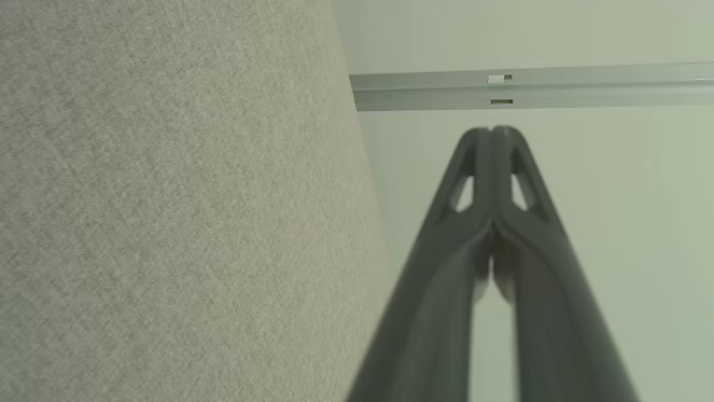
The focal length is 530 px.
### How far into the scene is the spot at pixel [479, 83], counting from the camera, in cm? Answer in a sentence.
In this image, the depth of the spot at pixel [479, 83] is roughly 76.1 cm.

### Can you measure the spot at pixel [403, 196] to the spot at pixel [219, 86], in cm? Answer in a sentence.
The vector from the spot at pixel [403, 196] to the spot at pixel [219, 86] has a length of 71.0 cm.

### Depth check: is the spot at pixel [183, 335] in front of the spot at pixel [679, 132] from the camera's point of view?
yes

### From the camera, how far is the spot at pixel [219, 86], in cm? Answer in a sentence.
The z-distance from the camera to the spot at pixel [219, 86] is 26.1 cm.

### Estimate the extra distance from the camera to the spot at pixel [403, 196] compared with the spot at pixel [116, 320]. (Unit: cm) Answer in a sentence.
Measured from the camera, the spot at pixel [403, 196] sits behind the spot at pixel [116, 320] by 73.7 cm.

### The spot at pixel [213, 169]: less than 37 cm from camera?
yes

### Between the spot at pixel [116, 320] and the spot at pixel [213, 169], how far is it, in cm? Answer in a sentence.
The 3D distance between the spot at pixel [213, 169] and the spot at pixel [116, 320] comes to 7.4 cm.

